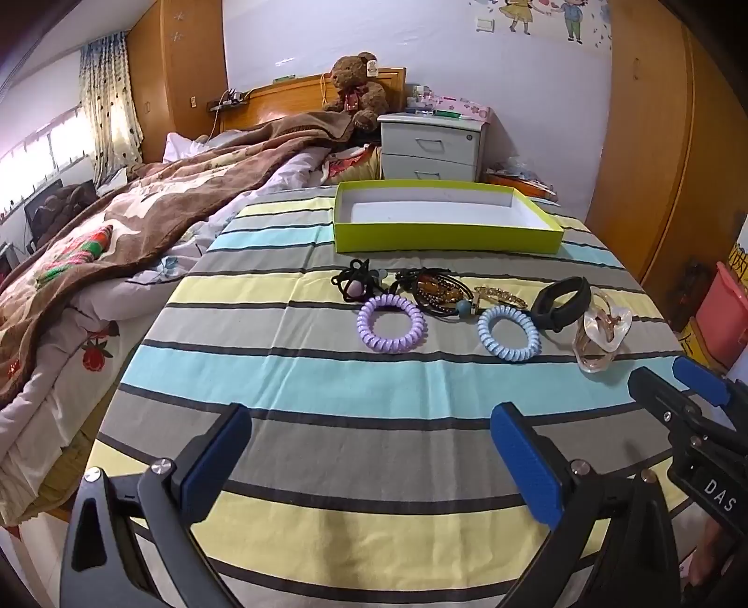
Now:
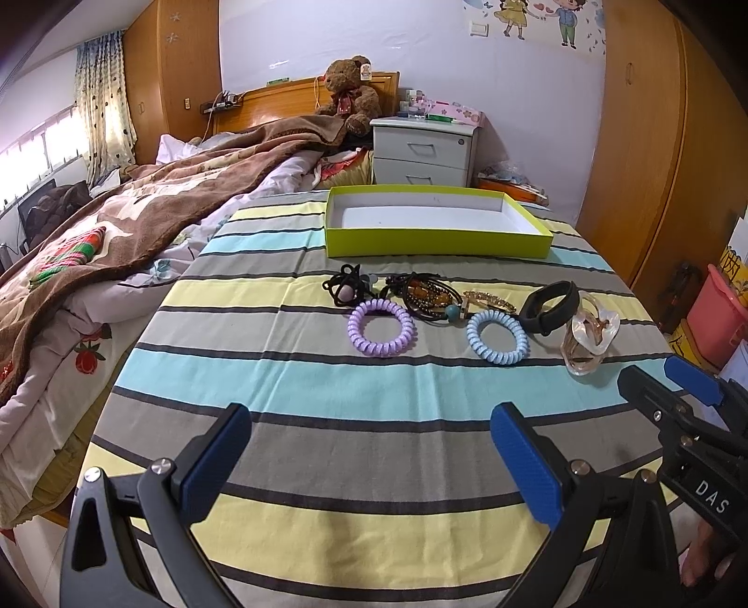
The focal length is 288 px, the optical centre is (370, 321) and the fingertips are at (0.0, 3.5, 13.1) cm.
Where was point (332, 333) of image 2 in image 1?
[341, 329]
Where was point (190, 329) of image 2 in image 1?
[197, 325]
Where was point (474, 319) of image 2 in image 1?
[485, 315]
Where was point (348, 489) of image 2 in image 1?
[356, 487]
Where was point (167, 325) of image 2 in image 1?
[174, 321]
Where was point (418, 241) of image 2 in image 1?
[428, 236]
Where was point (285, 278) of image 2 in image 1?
[294, 274]
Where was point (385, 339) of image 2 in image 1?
[395, 335]
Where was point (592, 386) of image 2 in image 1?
[603, 383]
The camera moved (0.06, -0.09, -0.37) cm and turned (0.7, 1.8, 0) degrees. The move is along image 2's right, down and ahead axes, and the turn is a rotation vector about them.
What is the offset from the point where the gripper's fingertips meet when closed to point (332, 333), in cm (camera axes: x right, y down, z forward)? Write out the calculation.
In image 1: (341, 329)
Lens distortion: small
Corrected for the turn = (341, 329) rotated by (-0.7, -1.8, 0) degrees = (332, 333)
Shift in x = 332 - 332 = 0 px, too small to triangulate
Estimated depth ≈ 22.6 cm
Right of the camera = (x - centre x) · depth / focal length = (332 - 370) · 22.6 / 288 = -3.0 cm
Down from the camera = (y - centre y) · depth / focal length = (333 - 321) · 22.6 / 288 = 0.9 cm
Offset = (right, down, depth) - fingertips = (-3.0, 0.9, 22.6) - (0.0, 3.5, 13.1) = (-3.0, -2.6, 9.5) cm
Between the fingers? no
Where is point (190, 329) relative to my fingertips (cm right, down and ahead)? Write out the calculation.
In image 1: (197, 325)
Lens distortion: too large to triangulate
Estimated depth ≈ 22.9 cm
Right of the camera ≈ -16.6 cm
Down from the camera ≈ 0.7 cm
Offset = (right, down, depth) - fingertips = (-16.6, 0.7, 22.9) - (0.0, 3.5, 13.1) = (-16.6, -2.8, 9.8) cm
Between the fingers? no
